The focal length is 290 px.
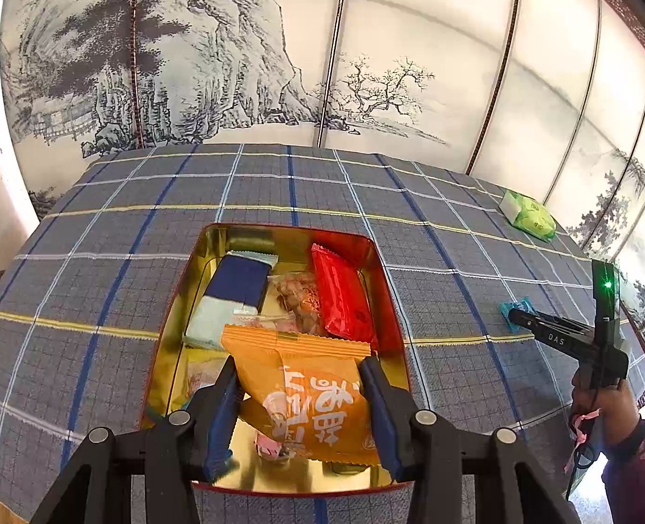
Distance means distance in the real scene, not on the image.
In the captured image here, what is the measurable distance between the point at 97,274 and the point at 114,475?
0.30 m

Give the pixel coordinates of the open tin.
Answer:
[391, 300]

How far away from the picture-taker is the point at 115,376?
0.18m

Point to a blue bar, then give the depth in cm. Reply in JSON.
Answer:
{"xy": [231, 295], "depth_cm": 25.1}

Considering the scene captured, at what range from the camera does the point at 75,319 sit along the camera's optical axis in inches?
8.24

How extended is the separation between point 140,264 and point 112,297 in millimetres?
56

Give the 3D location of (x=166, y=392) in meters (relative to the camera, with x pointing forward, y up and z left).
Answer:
(0.168, -0.092, 0.113)

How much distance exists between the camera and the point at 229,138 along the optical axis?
68.9 centimetres

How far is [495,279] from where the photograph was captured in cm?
37.4

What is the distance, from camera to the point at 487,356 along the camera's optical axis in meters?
0.27

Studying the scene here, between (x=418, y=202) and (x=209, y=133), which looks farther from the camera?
(x=209, y=133)

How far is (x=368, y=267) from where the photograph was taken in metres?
0.30

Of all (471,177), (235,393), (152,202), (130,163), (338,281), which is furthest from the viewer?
(471,177)

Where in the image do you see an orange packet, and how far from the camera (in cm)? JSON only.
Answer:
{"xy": [315, 402], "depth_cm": 8.9}

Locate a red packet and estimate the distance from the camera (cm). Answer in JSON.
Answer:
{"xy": [342, 295], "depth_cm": 25.4}

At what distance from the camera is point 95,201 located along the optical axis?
36.8cm

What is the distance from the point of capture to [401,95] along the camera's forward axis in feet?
2.20

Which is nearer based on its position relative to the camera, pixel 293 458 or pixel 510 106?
pixel 293 458

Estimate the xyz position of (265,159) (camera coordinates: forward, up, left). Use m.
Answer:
(0.536, 0.206, 0.110)

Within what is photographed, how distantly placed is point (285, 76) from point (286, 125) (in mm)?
140

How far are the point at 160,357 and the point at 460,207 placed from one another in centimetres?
56.7
